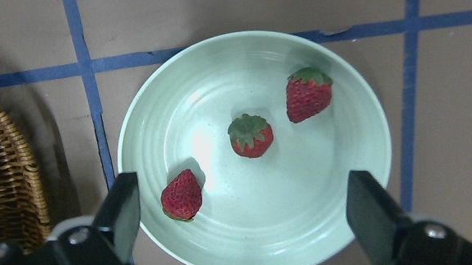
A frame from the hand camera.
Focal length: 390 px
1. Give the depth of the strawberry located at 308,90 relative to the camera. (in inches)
About 9.9 in from the camera.
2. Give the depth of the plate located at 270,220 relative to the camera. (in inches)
About 12.2 in from the camera.
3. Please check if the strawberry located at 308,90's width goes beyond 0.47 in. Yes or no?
Yes
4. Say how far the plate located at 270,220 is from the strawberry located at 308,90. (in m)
Around 0.121 m.
